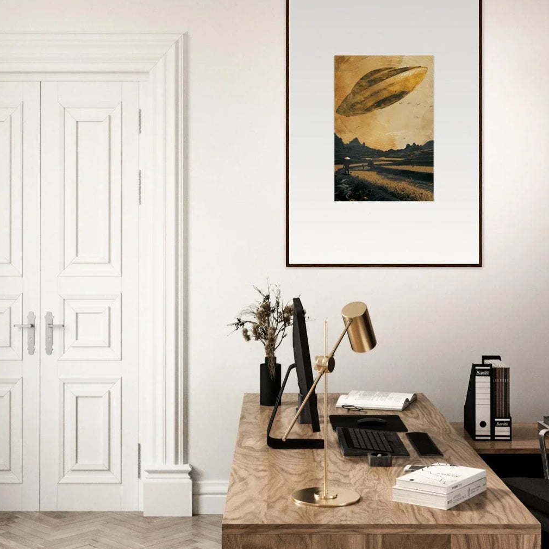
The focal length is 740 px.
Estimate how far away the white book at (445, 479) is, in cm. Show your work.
Edge pixels: (396, 479), (486, 479)
Actual size ≈ 24.9 cm
Size in pixels = 486 - 396 = 90 px
Depth = focal length * actual size / size in pixels = 740 * 24.9 / 90 = 204.7 cm
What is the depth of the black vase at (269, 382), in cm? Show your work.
Edge pixels: (265, 362), (265, 406)
Actual size ≈ 20.0 cm
Size in pixels = 406 - 362 = 44 px
Depth = focal length * actual size / size in pixels = 740 * 20.0 / 44 = 336.4 cm
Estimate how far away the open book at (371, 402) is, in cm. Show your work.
Edge pixels: (337, 399), (411, 402)
Actual size ≈ 32.8 cm
Size in pixels = sqrt((411 - 337)^2 + (402 - 399)^2) = 74 px
Depth = focal length * actual size / size in pixels = 740 * 32.8 / 74 = 328.0 cm
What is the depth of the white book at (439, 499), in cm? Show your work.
Edge pixels: (392, 497), (485, 490)
Actual size ≈ 25.2 cm
Size in pixels = sqrt((485 - 392)^2 + (497 - 490)^2) = 93 px
Depth = focal length * actual size / size in pixels = 740 * 25.2 / 93 = 200.5 cm
